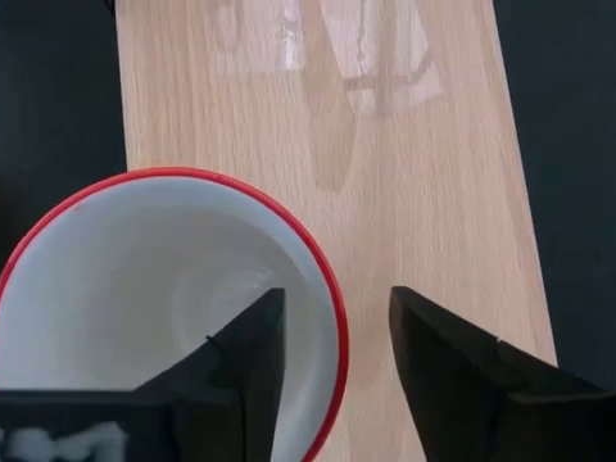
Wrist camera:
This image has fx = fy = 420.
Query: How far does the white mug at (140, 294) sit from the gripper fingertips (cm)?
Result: The white mug at (140, 294) is 6.8 cm away.
